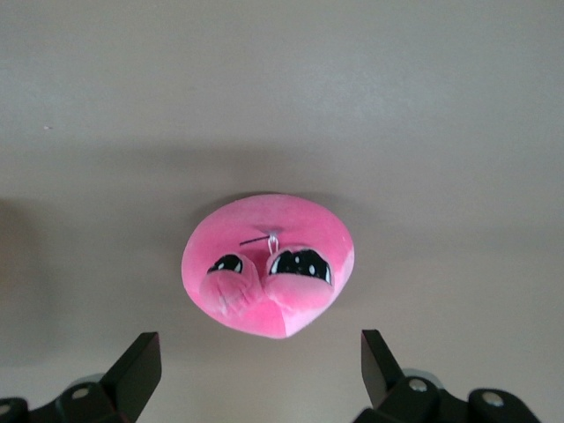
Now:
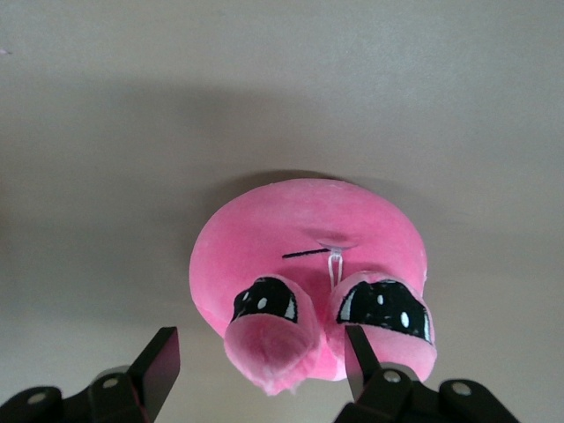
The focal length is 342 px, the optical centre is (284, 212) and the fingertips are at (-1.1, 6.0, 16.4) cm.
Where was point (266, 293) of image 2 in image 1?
[224, 260]
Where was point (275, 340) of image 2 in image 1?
[226, 282]
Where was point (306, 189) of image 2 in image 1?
[258, 201]
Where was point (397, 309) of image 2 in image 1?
[307, 264]
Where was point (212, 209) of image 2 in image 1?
[196, 224]
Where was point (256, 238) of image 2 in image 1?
[222, 234]
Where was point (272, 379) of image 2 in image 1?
[225, 305]
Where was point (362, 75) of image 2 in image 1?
[296, 120]
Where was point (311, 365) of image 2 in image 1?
[251, 298]
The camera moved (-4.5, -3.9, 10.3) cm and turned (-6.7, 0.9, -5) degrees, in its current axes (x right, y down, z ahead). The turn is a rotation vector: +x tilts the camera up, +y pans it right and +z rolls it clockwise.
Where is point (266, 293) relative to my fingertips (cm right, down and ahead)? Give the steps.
Match in image 1: (224, 260)
Lens distortion: small
Corrected for the turn = (224, 260) rotated by (6.7, -0.9, 5) degrees = (217, 214)
Shift in y = 214 − 293 = -79 px
Pixels from centre = 214 − 212 = 2 px
Depth = (focal length × move down − pixels from centre × move ahead) / shift = (342 × (-3.9) − 2 × 10.3) / (-79) = (-1333.8 − 20.6) / (-79) = -1354.4 / (-79) = 17.1 cm
Right of the camera = (x − centre x) × depth / focal length = (266 − 284) × 17.1 / 342 = -0.9 cm
Down from the camera = (y − centre y) × depth / focal length = (293 − 212) × 17.1 / 342 = 4.1 cm
Offset = (right, down, depth) − fingertips = (-0.9, 4.1, 17.1) − (-1.1, 6.0, 16.4) = (0.2, -1.9, 0.7) cm
Would the fingertips close on that exact spot? no
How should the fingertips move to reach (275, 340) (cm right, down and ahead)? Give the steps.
Match in image 1: (226, 282)
Lens distortion: small
Corrected for the turn = (226, 282) rotated by (6.7, -0.9, 5) degrees = (217, 236)
Shift in y = 236 − 340 = -104 px
Pixels from centre = 236 − 212 = 24 px
Depth = (focal length × move down − pixels from centre × move ahead) / shift = (342 × (-3.9) − 24 × 10.3) / (-104) = (-1333.8 − 247.2) / (-104) = -1581 / (-104) = 15.2 cm
Right of the camera = (x − centre x) × depth / focal length = (275 − 284) × 15.2 / 342 = -0.4 cm
Down from the camera = (y − centre y) × depth / focal length = (340 − 212) × 15.2 / 342 = 5.7 cm
Offset = (right, down, depth) − fingertips = (-0.4, 5.7, 15.2) − (-1.1, 6.0, 16.4) = (0.7, -0.3, -1.2) cm
Would the fingertips close on that exact spot? yes
